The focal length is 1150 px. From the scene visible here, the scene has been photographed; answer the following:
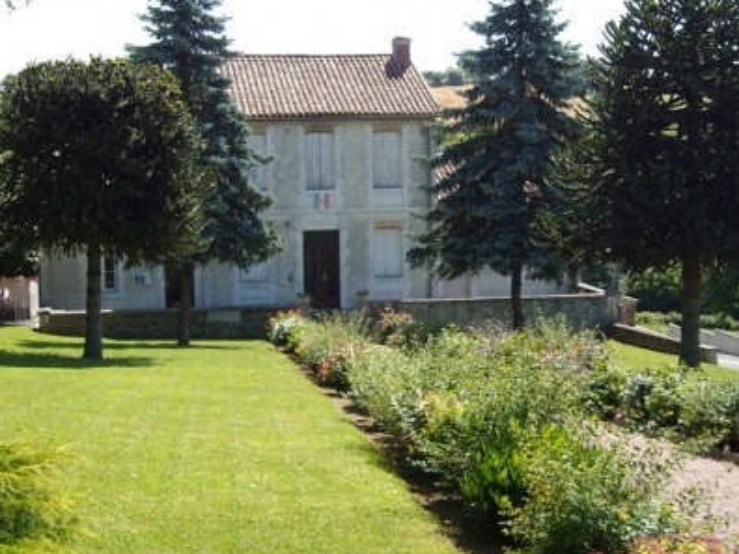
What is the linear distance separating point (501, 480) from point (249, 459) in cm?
310

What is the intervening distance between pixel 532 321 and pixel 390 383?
19.3 meters

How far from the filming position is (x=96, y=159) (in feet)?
72.3

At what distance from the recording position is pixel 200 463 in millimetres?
10489

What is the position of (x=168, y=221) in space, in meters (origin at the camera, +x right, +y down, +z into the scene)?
(-3.91, -1.09, 22.41)

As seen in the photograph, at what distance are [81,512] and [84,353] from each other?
49.8 ft

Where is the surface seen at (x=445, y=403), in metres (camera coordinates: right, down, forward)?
(0.71, 1.19, 10.91)

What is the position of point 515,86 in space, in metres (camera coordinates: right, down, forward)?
(3.78, -4.91, 29.60)

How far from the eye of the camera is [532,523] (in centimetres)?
728

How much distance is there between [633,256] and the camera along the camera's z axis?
948 inches

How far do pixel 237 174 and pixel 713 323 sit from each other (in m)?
23.3

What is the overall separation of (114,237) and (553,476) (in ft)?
53.3

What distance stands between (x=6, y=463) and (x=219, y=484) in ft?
10.4

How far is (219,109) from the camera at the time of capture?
30372 millimetres

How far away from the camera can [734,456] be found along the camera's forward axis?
12.7 m

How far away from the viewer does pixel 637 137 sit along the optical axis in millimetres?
23783

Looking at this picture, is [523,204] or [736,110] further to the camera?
[523,204]

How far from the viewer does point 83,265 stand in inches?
1449

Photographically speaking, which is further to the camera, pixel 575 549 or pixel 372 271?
pixel 372 271

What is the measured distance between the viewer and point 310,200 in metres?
38.5

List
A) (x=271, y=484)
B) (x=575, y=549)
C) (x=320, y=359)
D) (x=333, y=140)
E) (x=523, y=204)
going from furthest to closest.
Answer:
(x=333, y=140) > (x=523, y=204) > (x=320, y=359) > (x=271, y=484) > (x=575, y=549)

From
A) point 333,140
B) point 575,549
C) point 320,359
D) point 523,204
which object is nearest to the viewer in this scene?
point 575,549

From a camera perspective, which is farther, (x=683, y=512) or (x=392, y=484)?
(x=392, y=484)
